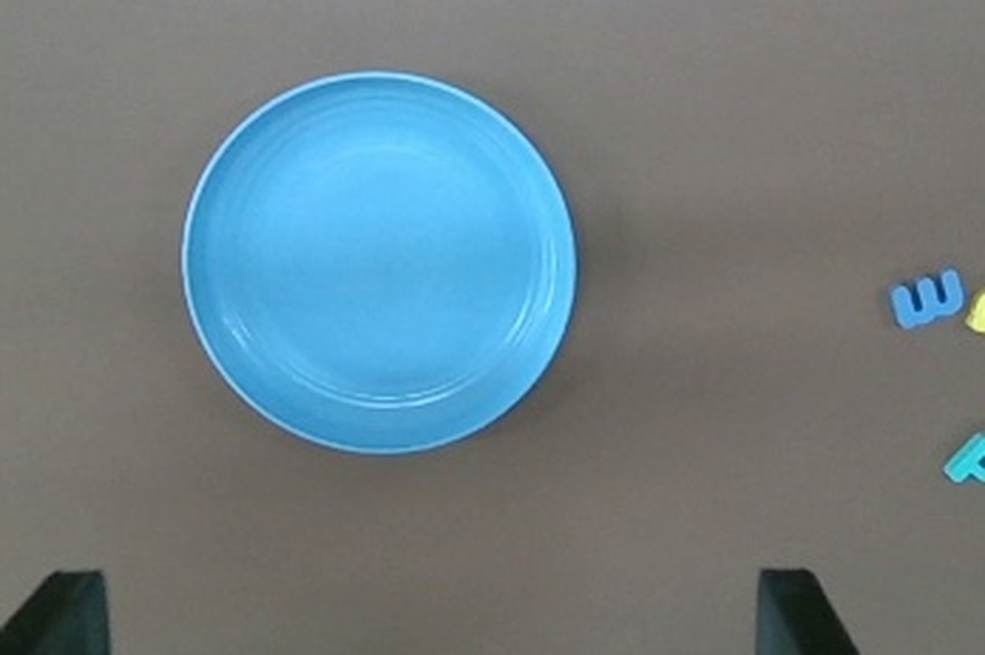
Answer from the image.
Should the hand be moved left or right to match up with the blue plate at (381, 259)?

Left.

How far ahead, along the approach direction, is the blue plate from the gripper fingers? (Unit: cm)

Roughly 41.1 centimeters.

